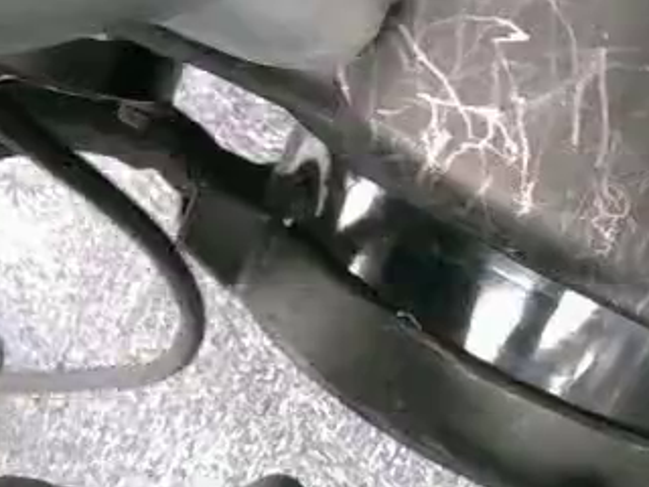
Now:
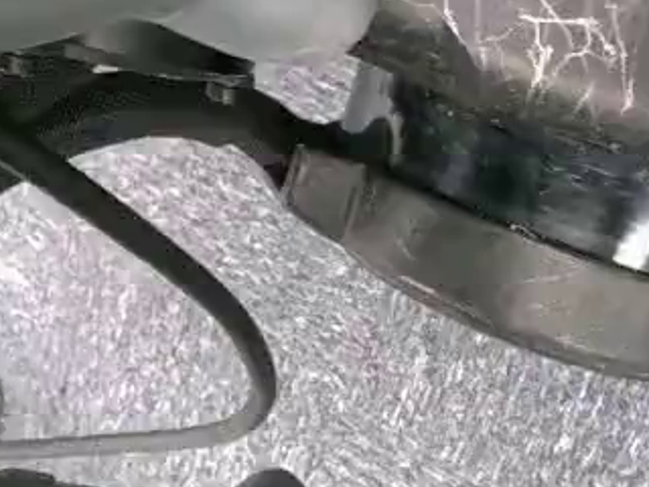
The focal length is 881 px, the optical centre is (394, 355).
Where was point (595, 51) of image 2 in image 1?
[495, 146]
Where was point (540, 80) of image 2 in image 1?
[432, 165]
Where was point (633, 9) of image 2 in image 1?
[542, 107]
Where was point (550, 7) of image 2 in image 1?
[452, 89]
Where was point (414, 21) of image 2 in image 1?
[317, 73]
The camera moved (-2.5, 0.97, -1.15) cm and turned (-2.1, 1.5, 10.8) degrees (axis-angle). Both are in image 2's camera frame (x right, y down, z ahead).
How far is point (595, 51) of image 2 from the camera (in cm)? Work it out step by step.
Match in image 1: (495, 146)
Lens distortion: small
With the camera's turn undone = (495, 146) rotated by (2.1, -1.5, -10.8) degrees = (428, 99)
Shift in x = 428 - 595 = -167 px
Pixels from centre = 428 - 394 = 34 px
Depth = (focal length · move right - pixels from centre · move ahead) / shift = (881 · (-2.5) - 34 · (-1.15)) / (-167) = (-2202.5 - (-39.1)) / (-167) = -2163.4 / (-167) = 13.0 cm
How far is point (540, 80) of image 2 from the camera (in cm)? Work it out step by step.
Match in image 1: (432, 165)
Lens distortion: small
With the camera's turn undone = (432, 165) rotated by (2.1, -1.5, -10.8) degrees = (370, 130)
Shift in x = 370 - 540 = -170 px
Pixels from centre = 370 - 394 = -24 px
Depth = (focal length · move right - pixels from centre · move ahead) / shift = (881 · (-2.5) - (-24) · (-1.15)) / (-170) = (-2202.5 - 27.6) / (-170) = -2230.1 / (-170) = 13.1 cm
